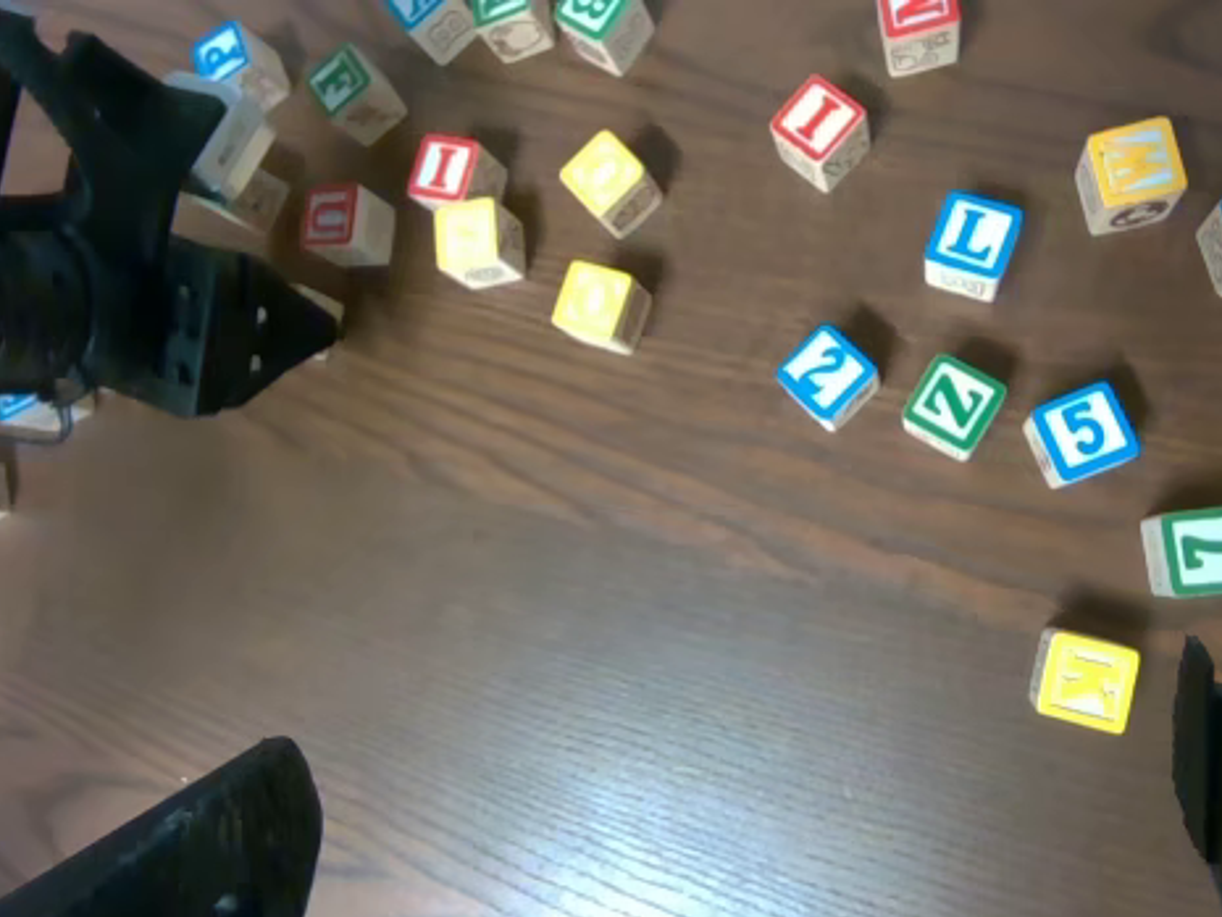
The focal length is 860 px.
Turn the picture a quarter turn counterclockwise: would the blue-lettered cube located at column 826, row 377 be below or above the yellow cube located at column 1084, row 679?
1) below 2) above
1
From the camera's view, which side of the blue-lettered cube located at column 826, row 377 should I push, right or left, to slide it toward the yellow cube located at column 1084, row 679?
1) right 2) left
2
